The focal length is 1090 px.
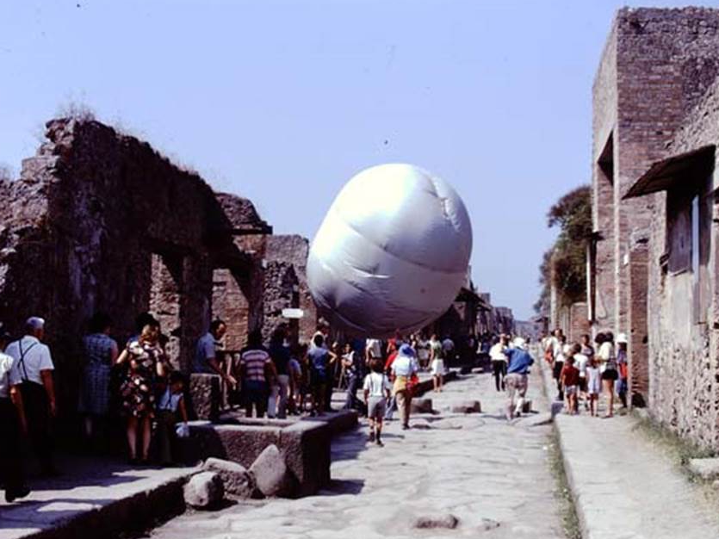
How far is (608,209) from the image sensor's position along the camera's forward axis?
2182cm

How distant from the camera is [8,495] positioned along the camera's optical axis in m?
6.49

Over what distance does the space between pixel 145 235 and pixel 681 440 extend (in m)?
5.98

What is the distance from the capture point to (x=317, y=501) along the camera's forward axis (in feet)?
26.1

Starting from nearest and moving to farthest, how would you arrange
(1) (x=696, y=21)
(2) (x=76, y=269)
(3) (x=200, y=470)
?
(3) (x=200, y=470)
(2) (x=76, y=269)
(1) (x=696, y=21)

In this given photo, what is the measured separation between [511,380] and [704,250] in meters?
6.18

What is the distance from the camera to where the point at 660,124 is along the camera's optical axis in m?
18.7

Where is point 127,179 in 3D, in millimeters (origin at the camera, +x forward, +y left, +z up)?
(11359, 2394, 930)

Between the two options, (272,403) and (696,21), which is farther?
(696,21)

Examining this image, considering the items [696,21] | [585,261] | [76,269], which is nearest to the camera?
[76,269]

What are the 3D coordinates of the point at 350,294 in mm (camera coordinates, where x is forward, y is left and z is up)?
(17320, 136, -403)

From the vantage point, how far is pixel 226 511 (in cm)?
748

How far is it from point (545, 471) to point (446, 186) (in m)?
8.71

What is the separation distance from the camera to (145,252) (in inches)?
472

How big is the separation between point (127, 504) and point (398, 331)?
1085 cm

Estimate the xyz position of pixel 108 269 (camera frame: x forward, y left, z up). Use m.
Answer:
(10.81, 2.46, 0.00)

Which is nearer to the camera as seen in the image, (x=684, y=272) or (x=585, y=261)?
(x=684, y=272)

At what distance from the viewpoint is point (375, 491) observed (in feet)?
28.3

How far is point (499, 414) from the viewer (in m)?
16.3

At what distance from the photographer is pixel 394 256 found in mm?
16758

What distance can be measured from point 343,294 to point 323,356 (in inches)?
148

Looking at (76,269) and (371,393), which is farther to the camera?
(371,393)

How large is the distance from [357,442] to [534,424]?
3341 mm
